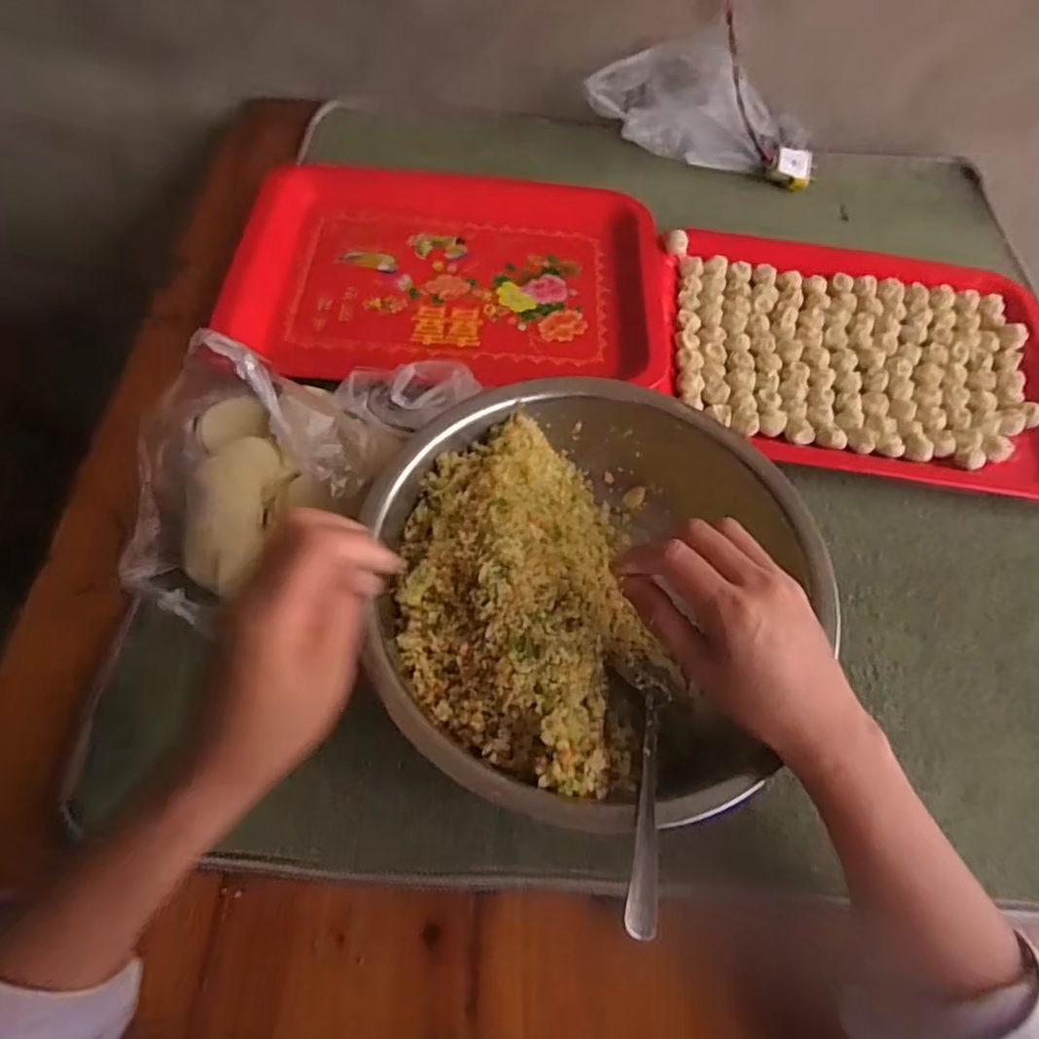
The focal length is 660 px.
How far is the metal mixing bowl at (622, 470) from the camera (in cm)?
42.1
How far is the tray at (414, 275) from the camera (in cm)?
61.5
